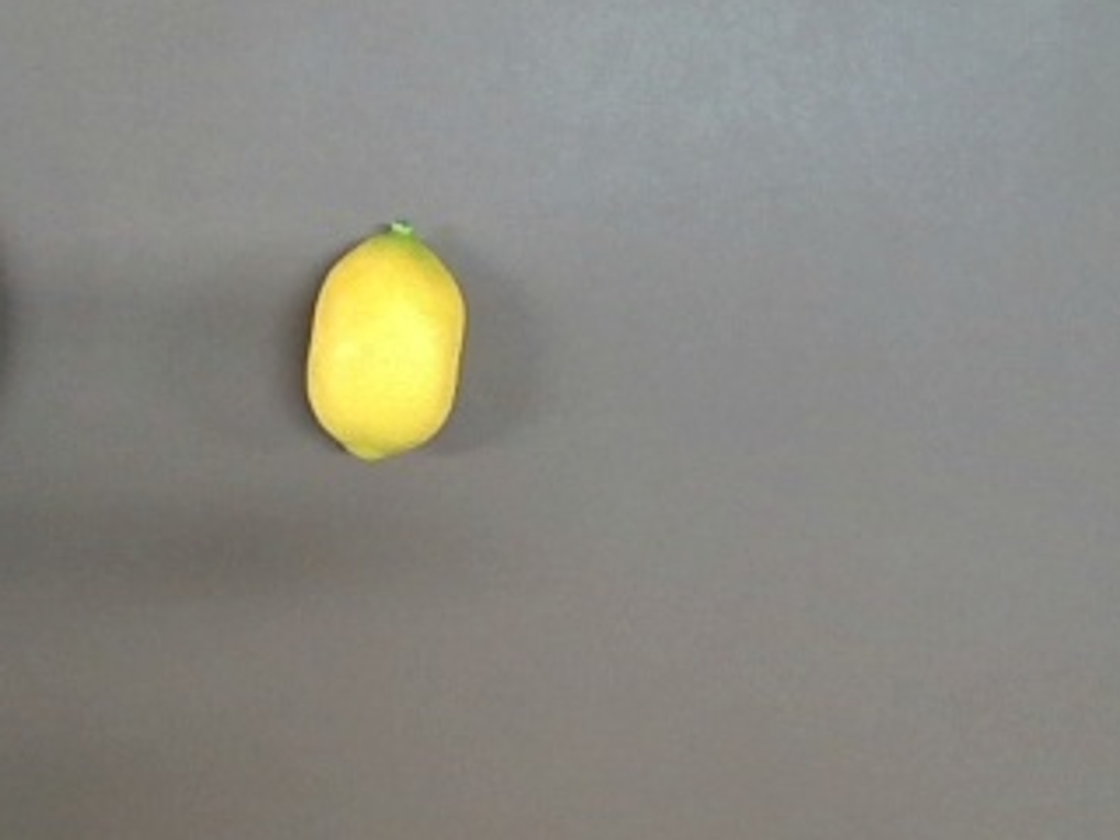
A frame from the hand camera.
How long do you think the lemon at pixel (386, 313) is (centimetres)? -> Judging from the image, the lemon at pixel (386, 313) is about 9.2 cm long.
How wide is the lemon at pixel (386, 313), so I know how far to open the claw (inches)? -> The real-world width of the lemon at pixel (386, 313) is close to 2.2 in.
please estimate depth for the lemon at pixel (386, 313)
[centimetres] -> The lemon at pixel (386, 313) has a depth from the camera of 50.3 cm.
